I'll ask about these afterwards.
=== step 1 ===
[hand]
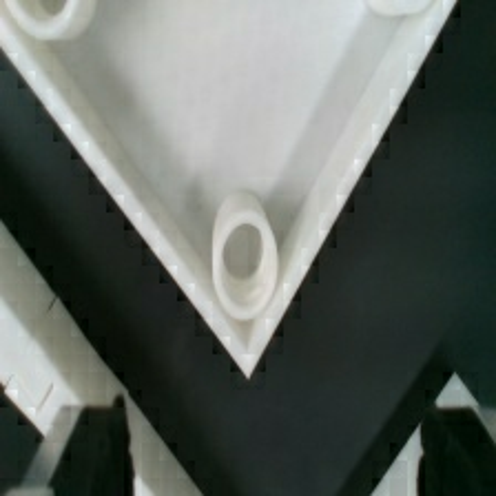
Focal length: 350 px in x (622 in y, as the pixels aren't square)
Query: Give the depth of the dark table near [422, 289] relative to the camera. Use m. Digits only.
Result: 0.219
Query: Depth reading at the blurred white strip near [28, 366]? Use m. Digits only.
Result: 0.169
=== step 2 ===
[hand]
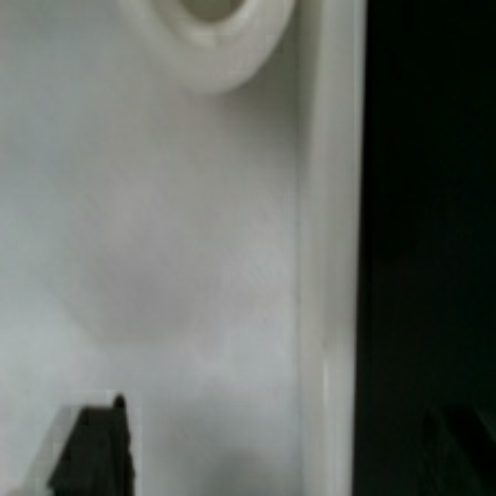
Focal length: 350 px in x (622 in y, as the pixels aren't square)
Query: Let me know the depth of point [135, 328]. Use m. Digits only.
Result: 0.102
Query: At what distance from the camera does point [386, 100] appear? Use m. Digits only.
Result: 0.083
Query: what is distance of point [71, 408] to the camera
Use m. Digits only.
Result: 0.105
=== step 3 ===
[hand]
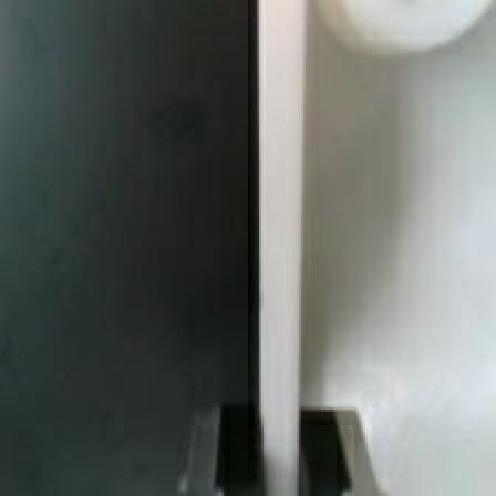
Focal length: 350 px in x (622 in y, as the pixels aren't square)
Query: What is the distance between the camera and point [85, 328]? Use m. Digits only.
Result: 0.100
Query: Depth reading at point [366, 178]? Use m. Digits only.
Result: 0.079
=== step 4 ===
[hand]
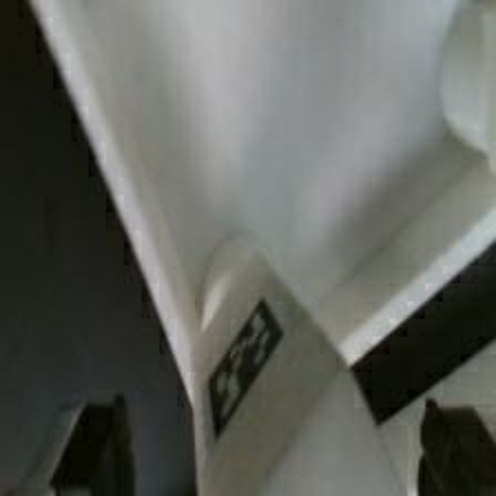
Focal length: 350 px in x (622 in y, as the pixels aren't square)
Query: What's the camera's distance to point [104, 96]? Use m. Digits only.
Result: 0.126
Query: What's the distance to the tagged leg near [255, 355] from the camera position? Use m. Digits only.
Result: 0.088
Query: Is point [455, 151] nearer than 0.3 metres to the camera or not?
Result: Yes.
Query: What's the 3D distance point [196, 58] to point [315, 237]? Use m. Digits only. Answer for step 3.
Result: 0.040
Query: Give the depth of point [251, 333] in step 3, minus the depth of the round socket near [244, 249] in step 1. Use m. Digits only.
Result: -0.098
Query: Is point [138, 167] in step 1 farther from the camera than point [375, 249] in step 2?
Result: Yes.
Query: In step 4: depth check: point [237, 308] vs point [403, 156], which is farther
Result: point [403, 156]
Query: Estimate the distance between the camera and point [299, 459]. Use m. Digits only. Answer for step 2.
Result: 0.116
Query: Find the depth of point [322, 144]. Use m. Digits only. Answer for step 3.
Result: 0.078
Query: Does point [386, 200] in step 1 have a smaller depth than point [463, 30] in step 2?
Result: No.
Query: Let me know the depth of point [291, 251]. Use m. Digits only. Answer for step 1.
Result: 0.188
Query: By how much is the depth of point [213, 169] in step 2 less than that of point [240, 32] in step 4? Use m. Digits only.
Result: 0.047
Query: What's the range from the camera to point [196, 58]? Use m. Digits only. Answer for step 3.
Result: 0.090
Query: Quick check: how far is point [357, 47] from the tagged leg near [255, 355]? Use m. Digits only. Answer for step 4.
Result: 0.095
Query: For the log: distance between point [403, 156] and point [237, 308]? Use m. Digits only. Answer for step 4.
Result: 0.087
